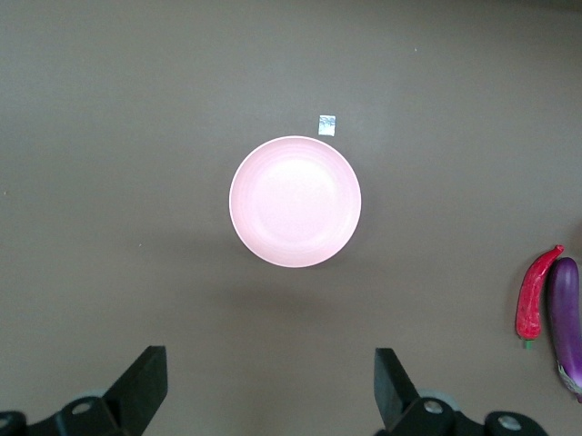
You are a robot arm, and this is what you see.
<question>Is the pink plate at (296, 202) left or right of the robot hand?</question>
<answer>right</answer>
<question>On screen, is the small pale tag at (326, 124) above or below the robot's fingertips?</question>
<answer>above</answer>
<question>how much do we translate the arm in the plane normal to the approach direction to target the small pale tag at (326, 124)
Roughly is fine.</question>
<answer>right 0.06 m, up 0.18 m</answer>
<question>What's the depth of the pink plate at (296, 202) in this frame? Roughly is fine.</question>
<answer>0.55 m</answer>
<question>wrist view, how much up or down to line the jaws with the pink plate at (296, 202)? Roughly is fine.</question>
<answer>up 0.06 m</answer>
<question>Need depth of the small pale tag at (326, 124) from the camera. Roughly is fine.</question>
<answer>0.54 m</answer>
